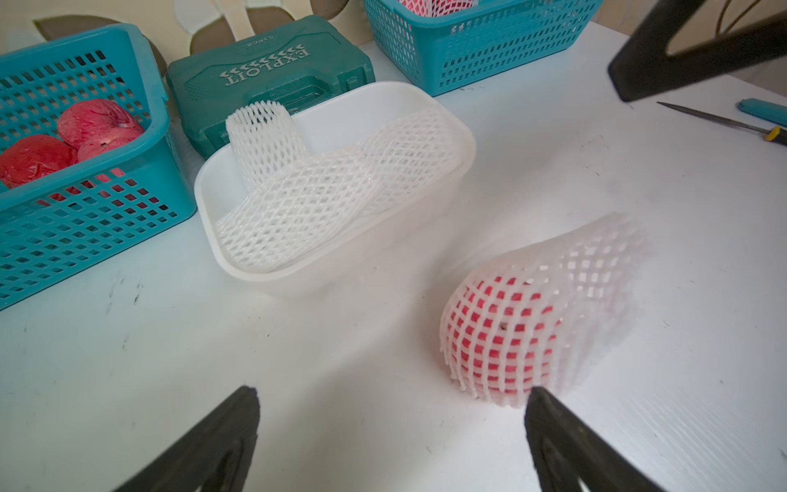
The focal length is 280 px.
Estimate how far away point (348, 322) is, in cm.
24.0
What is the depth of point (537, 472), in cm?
8.7
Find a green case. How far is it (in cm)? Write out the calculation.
Pixel: (299, 64)
Opposite edges: (180, 114), (345, 38)
Apparent size = sqrt((345 - 180)^2 + (114 - 38)^2) = 182 px
Physical size ≈ 23.4 cm
Distance = focal length * physical size / apparent size = 280 * 23.4 / 182 = 36.0 cm
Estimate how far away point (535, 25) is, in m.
0.372
